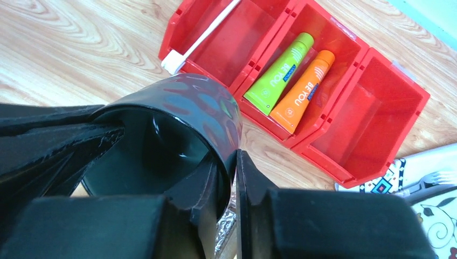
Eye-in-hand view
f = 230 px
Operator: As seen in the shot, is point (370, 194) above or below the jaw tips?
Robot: In the shot, point (370, 194) is below the jaw tips.
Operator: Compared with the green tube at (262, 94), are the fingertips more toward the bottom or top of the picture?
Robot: The fingertips are nearer the bottom of the picture than the green tube at (262, 94).
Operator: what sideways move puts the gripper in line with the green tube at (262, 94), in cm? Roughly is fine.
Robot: Roughly 6 centimetres right for the green tube at (262, 94).
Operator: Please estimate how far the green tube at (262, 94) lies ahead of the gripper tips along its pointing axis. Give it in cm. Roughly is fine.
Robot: Around 17 centimetres forward.
